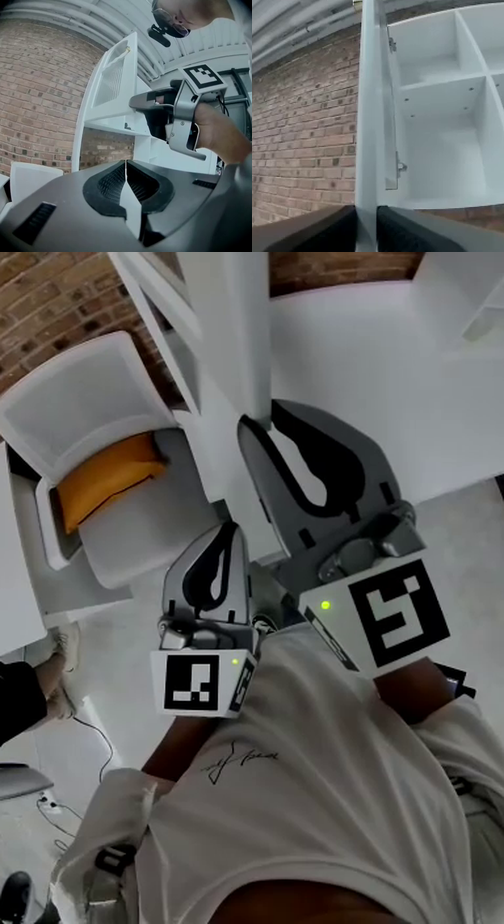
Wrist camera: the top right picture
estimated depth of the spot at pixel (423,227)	76 millimetres.
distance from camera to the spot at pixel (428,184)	554 millimetres.
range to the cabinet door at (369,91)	127 millimetres.
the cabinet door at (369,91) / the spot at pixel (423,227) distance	101 millimetres.
